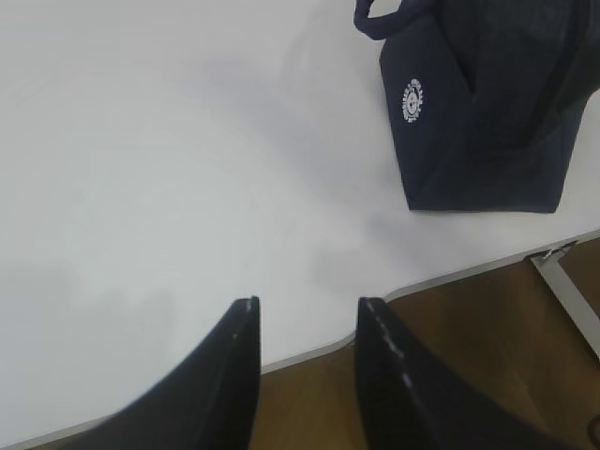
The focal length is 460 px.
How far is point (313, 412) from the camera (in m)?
0.949
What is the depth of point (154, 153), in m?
0.425
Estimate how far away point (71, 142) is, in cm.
43.5
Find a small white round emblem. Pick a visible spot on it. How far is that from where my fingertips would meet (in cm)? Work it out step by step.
Where the fingertips would meet: at (310, 346), depth ≈ 12.0 cm
Small white round emblem: at (414, 99), depth ≈ 36.3 cm
Forward = object depth - fingertip depth = 36.3 - 12.0 = 24.3 cm
Right of the fingertips ≈ 8.7 cm
Down from the fingertips ≈ -12.2 cm
Distance = √(forward² + right² + down²) = √(24.3² + 8.7² + (-12.2)²) = 28.5 cm
